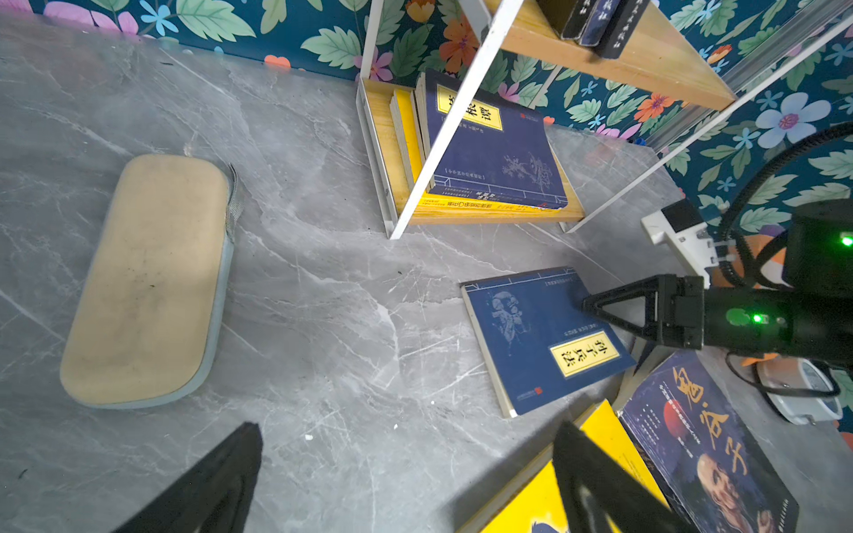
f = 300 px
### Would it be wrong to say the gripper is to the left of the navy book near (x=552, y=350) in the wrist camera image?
no

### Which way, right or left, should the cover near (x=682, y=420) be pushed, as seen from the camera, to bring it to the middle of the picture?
left

